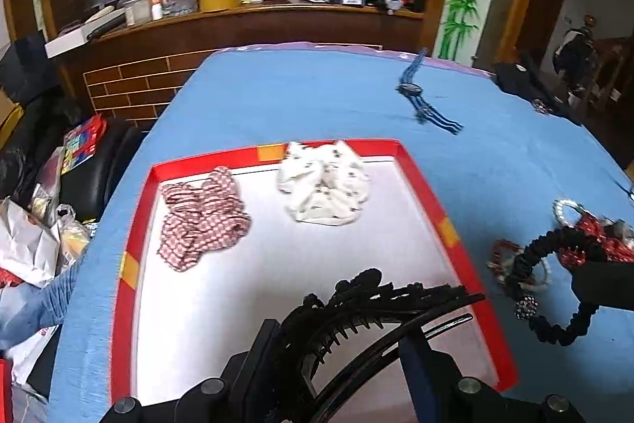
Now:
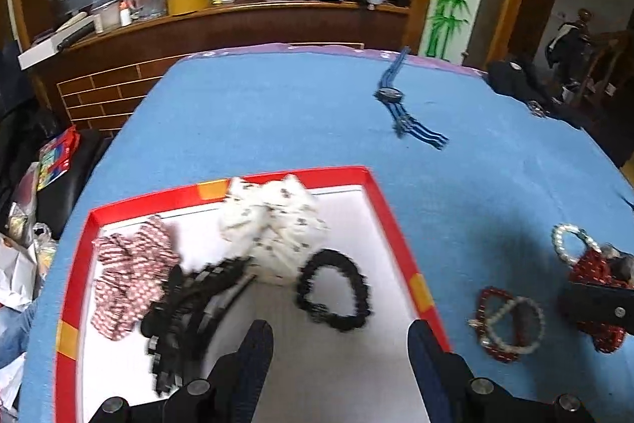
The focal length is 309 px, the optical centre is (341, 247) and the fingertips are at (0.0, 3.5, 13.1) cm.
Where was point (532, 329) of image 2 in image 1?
[540, 275]
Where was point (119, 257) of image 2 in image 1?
[189, 197]
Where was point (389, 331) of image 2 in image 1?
[422, 265]
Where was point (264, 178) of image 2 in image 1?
[317, 143]
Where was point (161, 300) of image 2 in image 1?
[232, 231]
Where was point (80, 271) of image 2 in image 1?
[142, 216]
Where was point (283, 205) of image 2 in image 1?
[336, 162]
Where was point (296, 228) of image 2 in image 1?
[348, 179]
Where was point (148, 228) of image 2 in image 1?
[217, 175]
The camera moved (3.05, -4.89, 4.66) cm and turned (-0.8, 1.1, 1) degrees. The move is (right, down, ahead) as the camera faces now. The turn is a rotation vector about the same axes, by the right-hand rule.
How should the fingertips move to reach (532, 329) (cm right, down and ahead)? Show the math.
In image 1: (540, 275)
Lens distortion: too large to triangulate
Depth by eye ≈ 22.1 cm
Right of the camera ≈ 16.3 cm
Down from the camera ≈ 7.0 cm
From the fingertips = (right, down, depth) - fingertips = (16.3, 7.0, 22.1) - (0.0, 3.5, 13.1) = (16.3, 3.5, 9.0) cm
Between the fingers? no
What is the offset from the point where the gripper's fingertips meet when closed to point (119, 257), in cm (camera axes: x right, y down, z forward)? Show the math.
In image 1: (189, 197)
Lens distortion: too large to triangulate
Depth by eye ≈ 18.0 cm
Right of the camera ≈ -16.0 cm
Down from the camera ≈ 0.7 cm
From the fingertips = (right, down, depth) - fingertips = (-16.0, 0.7, 18.0) - (0.0, 3.5, 13.1) = (-16.0, -2.8, 4.9) cm
Between the fingers? no
